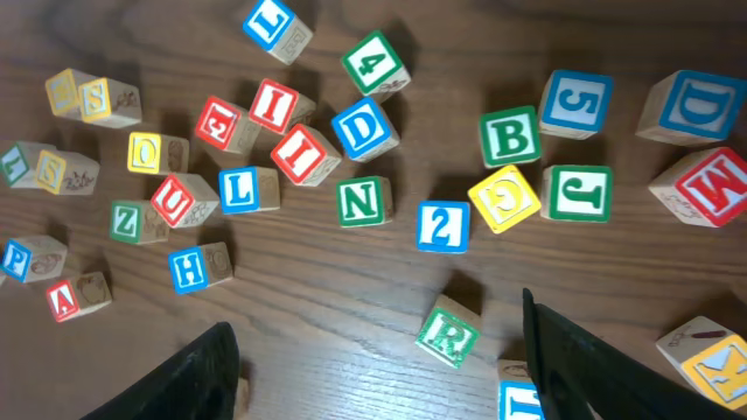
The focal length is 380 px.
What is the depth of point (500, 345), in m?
0.246
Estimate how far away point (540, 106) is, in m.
0.222
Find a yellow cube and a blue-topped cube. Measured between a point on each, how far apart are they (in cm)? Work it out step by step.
Yellow cube: at (504, 198), depth ≈ 21.5 cm
Blue-topped cube: at (441, 215), depth ≈ 22.4 cm
Gap across the image ≈ 3.5 cm
Depth gap = 22.4 - 21.5 = 0.9 cm
Straight-line distance = √(gap across the image² + depth gap²) = √(3.5² + 0.9²) = 3.6 cm
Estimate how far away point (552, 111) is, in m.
0.206
